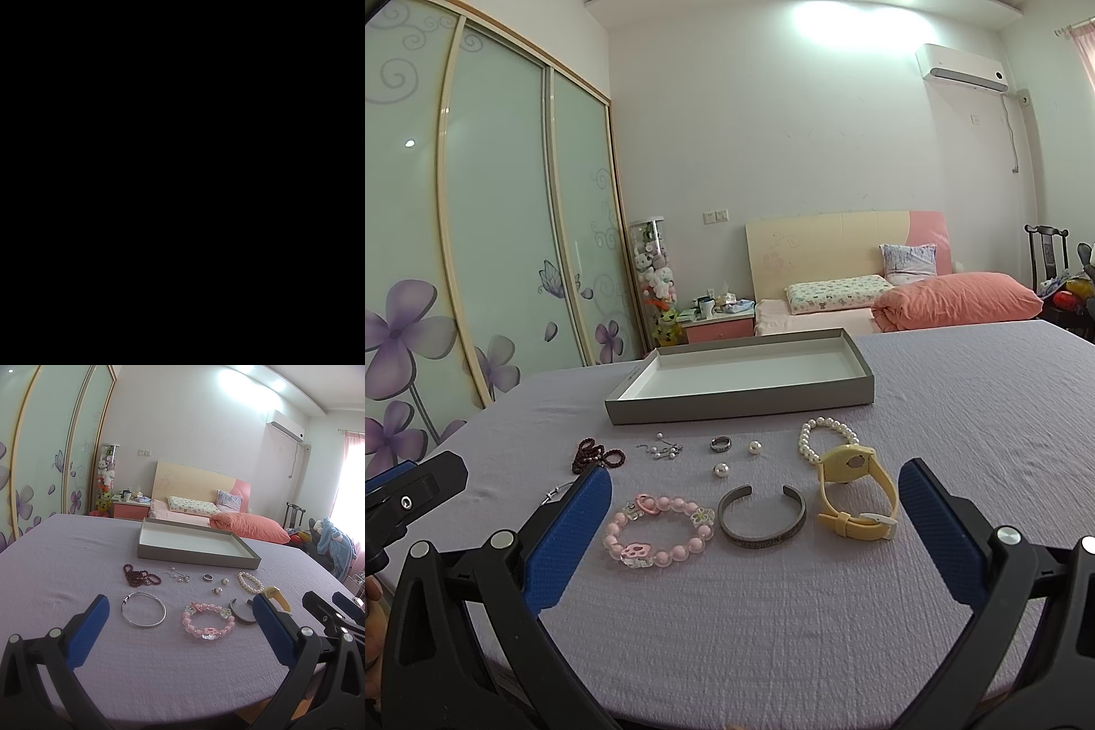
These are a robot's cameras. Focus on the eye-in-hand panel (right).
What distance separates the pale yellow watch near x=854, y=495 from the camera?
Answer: About 24.6 centimeters
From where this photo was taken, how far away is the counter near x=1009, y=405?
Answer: About 29.4 centimeters
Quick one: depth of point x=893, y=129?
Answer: About 190.1 centimeters
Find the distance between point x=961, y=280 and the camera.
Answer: About 119.9 centimeters
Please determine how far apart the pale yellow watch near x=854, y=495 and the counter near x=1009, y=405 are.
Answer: About 22.8 centimeters
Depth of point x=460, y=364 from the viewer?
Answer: About 89.2 centimeters
